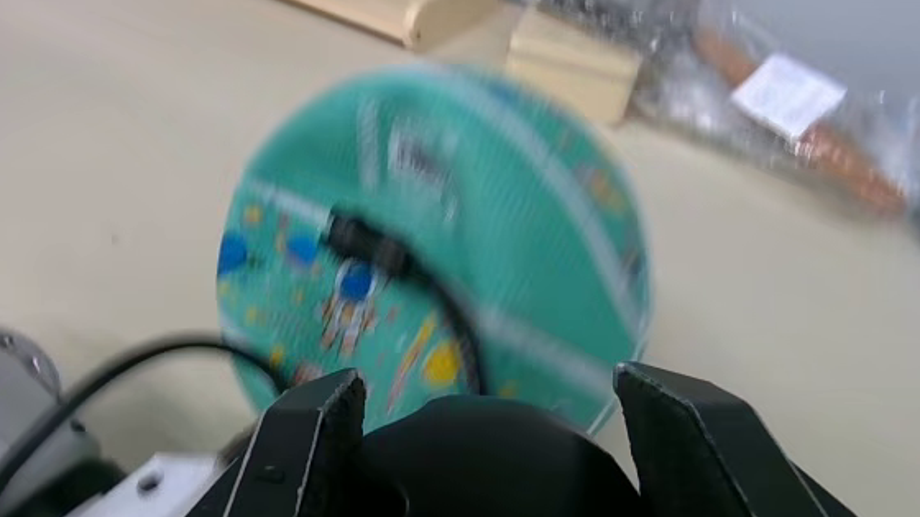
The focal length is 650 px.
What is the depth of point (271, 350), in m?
0.239
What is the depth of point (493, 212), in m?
0.191
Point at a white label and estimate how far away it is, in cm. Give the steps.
Position in the image: (786, 94)
Edge pixels: (753, 75), (822, 116)
Size in pixels = √((822 − 753)² + (116 − 75)²) = 80 px
Real size ≈ 6.0 cm
Depth = focal length × real size ÷ size in pixels = 650 × 6.0 ÷ 80 = 48.8 cm
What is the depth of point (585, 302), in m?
0.197
